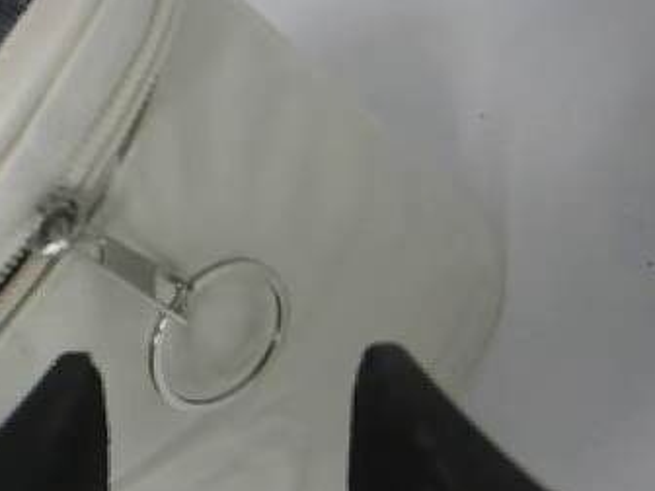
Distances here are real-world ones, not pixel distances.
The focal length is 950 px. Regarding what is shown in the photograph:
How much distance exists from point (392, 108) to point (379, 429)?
6.87 inches

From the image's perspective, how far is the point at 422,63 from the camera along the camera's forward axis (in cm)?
26.6

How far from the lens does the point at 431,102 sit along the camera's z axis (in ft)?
0.85

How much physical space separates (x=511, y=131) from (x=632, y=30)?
0.04 m

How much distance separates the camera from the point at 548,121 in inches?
9.37

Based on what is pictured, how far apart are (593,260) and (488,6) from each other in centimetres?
7.8

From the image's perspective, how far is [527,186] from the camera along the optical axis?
0.24 m

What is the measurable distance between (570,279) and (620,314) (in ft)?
0.05

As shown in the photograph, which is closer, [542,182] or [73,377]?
[73,377]

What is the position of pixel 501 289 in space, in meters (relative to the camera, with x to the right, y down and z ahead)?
(0.041, 0.010, 0.231)

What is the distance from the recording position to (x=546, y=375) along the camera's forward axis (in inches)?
8.56

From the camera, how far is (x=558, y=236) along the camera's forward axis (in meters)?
0.23

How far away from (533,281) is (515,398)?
27 millimetres

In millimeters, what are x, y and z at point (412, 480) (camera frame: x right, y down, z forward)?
(8, 22, 92)

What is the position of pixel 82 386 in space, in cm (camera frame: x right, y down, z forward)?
(-2.7, 1.6, 10.5)

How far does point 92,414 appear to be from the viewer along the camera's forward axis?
107 mm

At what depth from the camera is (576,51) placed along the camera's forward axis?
0.786 ft

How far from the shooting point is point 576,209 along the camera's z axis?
227 mm
